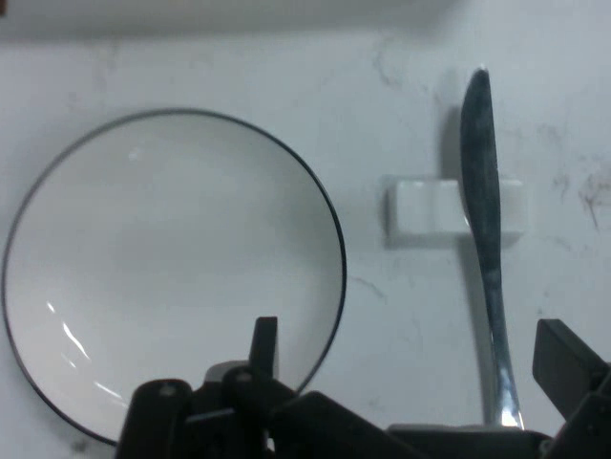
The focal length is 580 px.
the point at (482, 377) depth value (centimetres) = 30.8
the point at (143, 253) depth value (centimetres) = 31.9
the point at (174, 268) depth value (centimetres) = 31.8
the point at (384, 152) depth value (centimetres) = 33.0
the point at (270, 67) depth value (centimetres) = 34.1
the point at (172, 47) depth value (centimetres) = 34.4
